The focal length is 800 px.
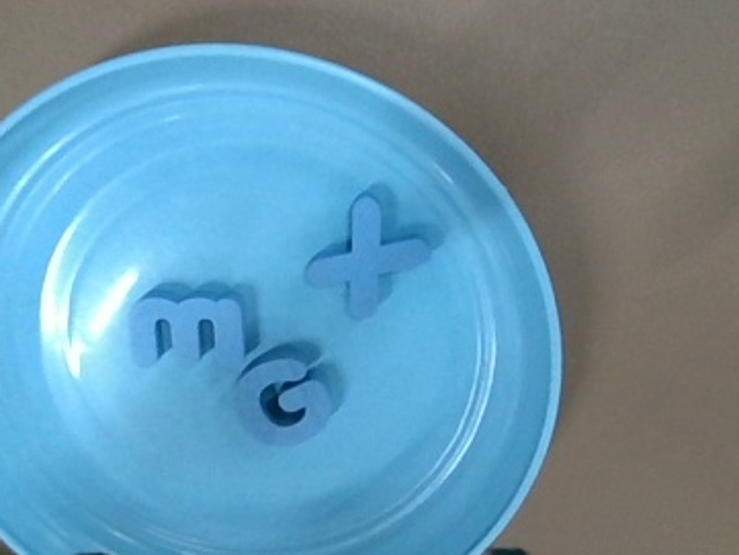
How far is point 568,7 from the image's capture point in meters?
0.230

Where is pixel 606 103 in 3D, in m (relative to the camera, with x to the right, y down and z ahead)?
(0.071, -0.052, 0.239)

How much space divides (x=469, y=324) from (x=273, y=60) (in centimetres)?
10.3

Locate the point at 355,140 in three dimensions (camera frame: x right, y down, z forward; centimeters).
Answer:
(-0.4, -4.1, 23.7)

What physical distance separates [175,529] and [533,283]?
0.152 m

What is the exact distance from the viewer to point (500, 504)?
256mm

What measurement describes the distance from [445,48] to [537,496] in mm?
158

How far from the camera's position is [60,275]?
9.87 inches

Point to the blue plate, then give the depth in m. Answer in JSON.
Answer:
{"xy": [5, 470], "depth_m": 0.257}

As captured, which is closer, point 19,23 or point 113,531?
point 19,23

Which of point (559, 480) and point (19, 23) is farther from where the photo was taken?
point (559, 480)

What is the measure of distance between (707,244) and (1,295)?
22.4 cm

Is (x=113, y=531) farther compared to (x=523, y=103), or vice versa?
(x=113, y=531)

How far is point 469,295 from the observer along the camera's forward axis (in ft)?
0.827

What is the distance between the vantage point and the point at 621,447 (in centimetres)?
27.6

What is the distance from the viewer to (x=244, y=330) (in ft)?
0.836

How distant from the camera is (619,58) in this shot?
235 millimetres

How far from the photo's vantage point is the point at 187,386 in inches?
10.40
